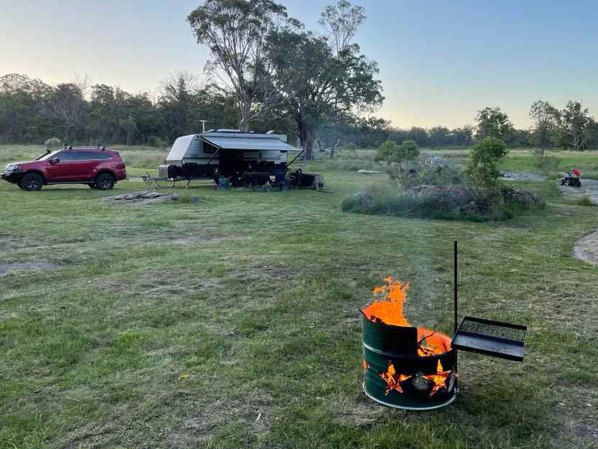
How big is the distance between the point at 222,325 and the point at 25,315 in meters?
1.83

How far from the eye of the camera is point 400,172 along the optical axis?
17.5 meters

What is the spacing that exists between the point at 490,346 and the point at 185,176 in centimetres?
1674

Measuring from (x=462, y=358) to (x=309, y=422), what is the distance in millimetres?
1525

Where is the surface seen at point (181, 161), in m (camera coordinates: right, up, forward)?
(-4.63, 2.50, 18.61)

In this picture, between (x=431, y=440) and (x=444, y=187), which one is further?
(x=444, y=187)

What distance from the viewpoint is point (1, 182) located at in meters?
17.5

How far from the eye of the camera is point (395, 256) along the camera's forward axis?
7008 millimetres

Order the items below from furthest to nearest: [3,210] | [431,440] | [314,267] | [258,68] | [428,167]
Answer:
[258,68], [428,167], [3,210], [314,267], [431,440]

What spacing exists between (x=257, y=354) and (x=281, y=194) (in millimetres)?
13149

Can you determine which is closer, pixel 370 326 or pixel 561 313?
pixel 370 326

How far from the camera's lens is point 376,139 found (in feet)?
90.7

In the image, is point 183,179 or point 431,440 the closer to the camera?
point 431,440

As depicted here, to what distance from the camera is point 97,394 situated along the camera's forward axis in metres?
3.03

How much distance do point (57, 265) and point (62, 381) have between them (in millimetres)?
3373

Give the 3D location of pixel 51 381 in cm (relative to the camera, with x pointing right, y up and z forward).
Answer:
(-166, -105, 318)

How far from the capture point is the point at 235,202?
13.7 meters

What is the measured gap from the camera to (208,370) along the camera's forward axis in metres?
3.37

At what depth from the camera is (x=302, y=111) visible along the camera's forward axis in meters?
42.0

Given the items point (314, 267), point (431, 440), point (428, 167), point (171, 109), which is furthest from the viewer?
point (171, 109)

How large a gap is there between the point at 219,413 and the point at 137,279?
3018 millimetres

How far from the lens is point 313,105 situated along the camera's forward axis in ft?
137

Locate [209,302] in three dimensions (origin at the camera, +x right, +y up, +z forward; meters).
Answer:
(-0.91, -0.79, 4.79)
